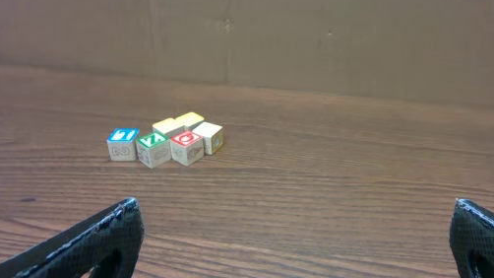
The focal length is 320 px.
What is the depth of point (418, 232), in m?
0.328
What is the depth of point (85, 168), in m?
0.388
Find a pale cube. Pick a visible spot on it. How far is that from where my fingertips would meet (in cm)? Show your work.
Where the fingertips would meet: pixel (293, 216), depth ≈ 9.5 cm
Pale cube: pixel (121, 140), depth ≈ 39.4 cm
Ahead = object depth − fingertip depth = 39.4 − 9.5 = 29.9 cm
Right of the fingertips ≈ -21.4 cm
Down from the fingertips ≈ 1.6 cm
Distance = √(ahead² + right² + down²) = √(29.9² + (-21.4)² + 1.6²) = 36.8 cm
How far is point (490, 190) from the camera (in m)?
0.392
